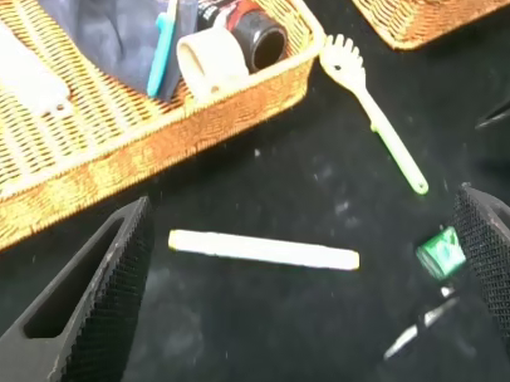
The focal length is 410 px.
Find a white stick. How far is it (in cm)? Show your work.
Location: (224, 245)
Opposite edges: (168, 238), (358, 261)
Apparent size = √((358 − 168)² + (261 − 238)²) = 191 px
Physical size ≈ 15.3 cm
Distance from the camera = focal length × physical size ÷ apparent size = 410 × 15.3 ÷ 191 = 32.8 cm
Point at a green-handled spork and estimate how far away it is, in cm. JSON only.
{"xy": [342, 59], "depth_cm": 40.4}
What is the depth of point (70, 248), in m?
0.316
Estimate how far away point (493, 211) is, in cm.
10.4
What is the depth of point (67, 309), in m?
0.085
